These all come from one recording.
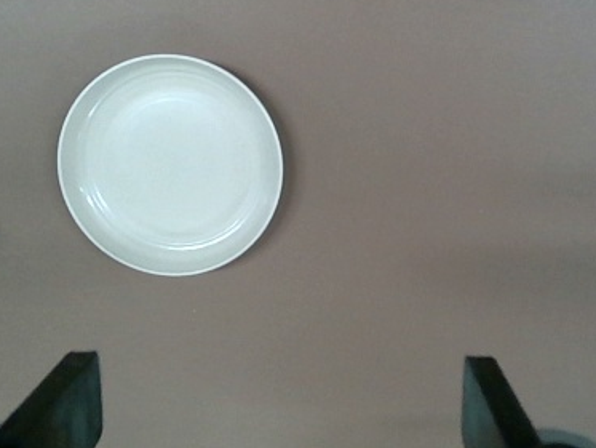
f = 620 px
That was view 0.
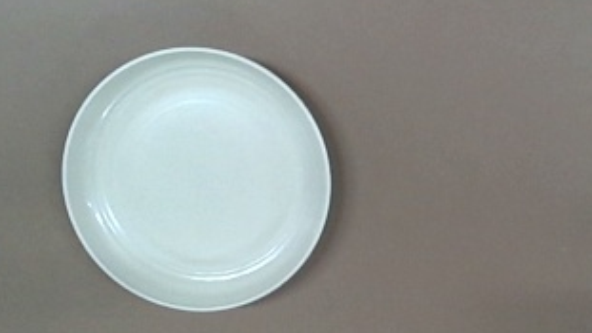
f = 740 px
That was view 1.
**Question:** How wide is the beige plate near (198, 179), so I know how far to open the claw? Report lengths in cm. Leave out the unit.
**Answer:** 20.1

